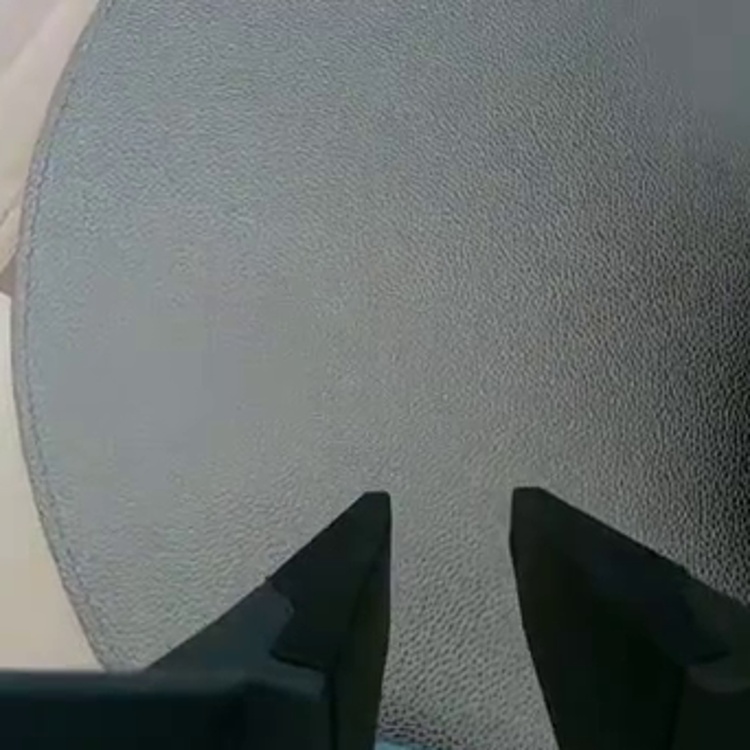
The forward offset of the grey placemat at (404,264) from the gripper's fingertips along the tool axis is 9.5 centimetres.
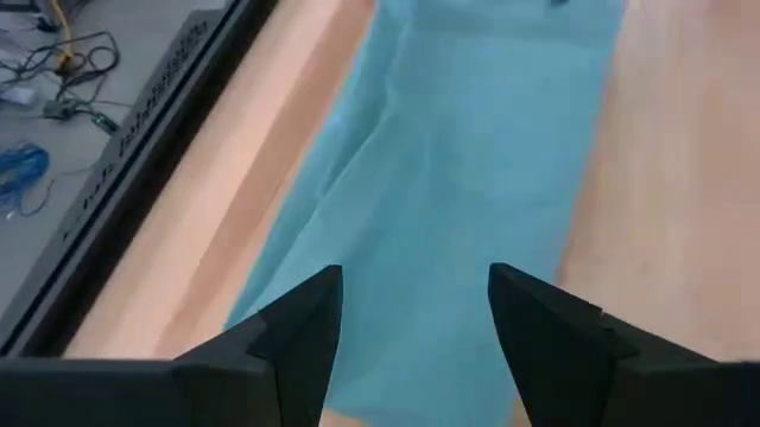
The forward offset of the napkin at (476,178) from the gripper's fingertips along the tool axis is 8.8 centimetres.
